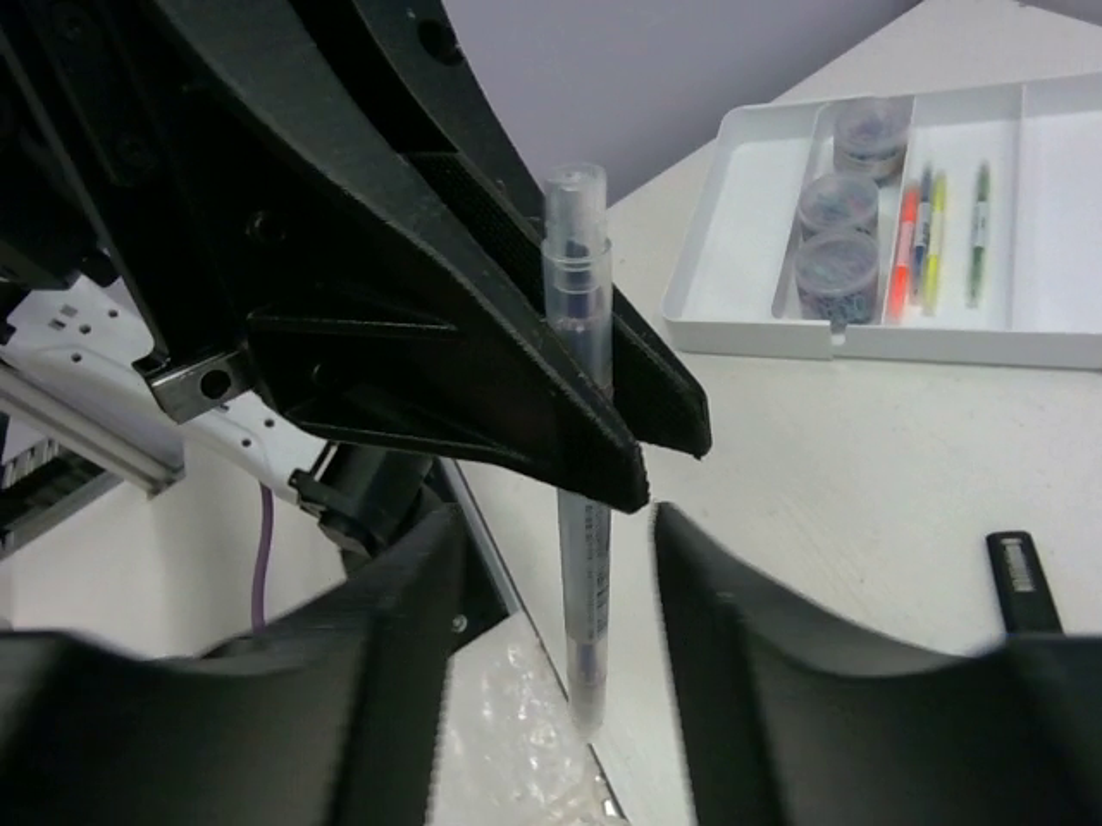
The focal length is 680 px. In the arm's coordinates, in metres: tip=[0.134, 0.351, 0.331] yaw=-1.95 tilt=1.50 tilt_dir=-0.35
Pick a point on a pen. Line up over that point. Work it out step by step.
Pen: pixel (575, 245)
Spot straight below the gripper: (558, 504)
Gap right in the image: about 0.027 m
Gap up in the image: about 0.005 m
Image right, in the arm's axes = (cos(yaw), sin(yaw)) = (cos(-1.95), sin(-1.95)) = (-0.370, -0.929)
Image up, in the arm's axes = (-sin(yaw), cos(yaw)) = (0.929, -0.370)
Move = gap right * image right + gap up * image up = 0.027 * (-0.370, -0.929) + 0.005 * (0.929, -0.370) = (-0.005, -0.027) m
Target = tip + move = (0.134, 0.351) + (-0.005, -0.027) = (0.129, 0.324) m
Length of the move = sqrt((-0.005)^2 + (-0.027)^2) = 0.027 m
Lined up before moving (within 0.02 m)? 0.027 >= 0.02, so no
